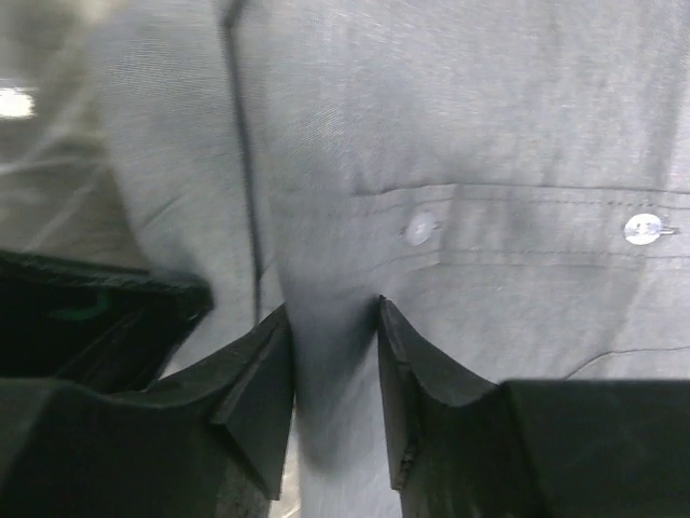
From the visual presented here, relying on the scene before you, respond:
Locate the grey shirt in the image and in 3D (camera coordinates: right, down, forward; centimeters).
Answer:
(485,130), at (4.6, -4.4, 14.7)

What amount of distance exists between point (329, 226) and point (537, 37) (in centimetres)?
9.3

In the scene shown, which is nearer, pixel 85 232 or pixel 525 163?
pixel 525 163

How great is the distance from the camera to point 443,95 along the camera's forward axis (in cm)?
14.3

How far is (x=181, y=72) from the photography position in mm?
140

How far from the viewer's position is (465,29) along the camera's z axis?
0.136 m

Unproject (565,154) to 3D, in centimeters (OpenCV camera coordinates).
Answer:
(7.6, -3.6, 15.0)

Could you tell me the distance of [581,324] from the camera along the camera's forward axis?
0.169m

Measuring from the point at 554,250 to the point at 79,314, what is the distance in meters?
0.161

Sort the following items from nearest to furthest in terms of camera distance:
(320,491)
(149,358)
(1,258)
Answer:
(1,258)
(149,358)
(320,491)

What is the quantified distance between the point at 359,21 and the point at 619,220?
0.117 m

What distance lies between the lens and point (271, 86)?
5.36 inches

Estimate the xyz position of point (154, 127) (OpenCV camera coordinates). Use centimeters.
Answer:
(-6.9, -4.5, 14.7)

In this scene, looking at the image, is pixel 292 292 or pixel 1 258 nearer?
pixel 1 258

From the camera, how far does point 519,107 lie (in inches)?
5.74

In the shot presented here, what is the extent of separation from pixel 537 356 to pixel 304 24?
5.95 inches

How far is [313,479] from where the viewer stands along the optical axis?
167 mm

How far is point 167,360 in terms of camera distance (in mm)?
150
